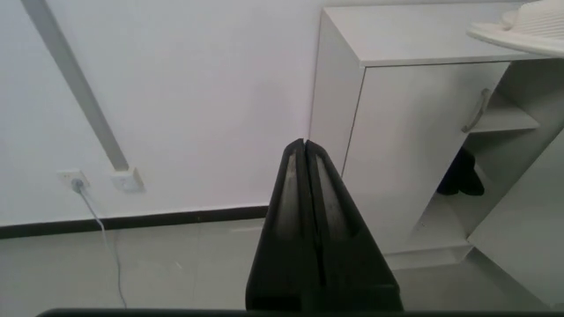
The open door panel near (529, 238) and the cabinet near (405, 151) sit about 56 centimetres from each other.
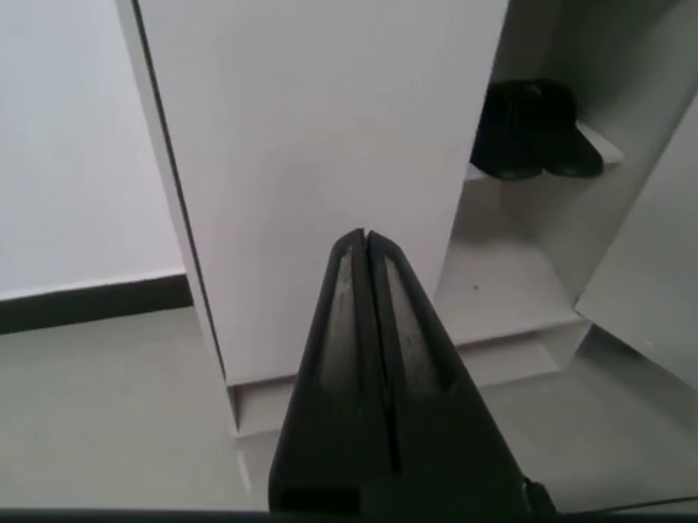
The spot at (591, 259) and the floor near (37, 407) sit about 90 centimetres from each other.
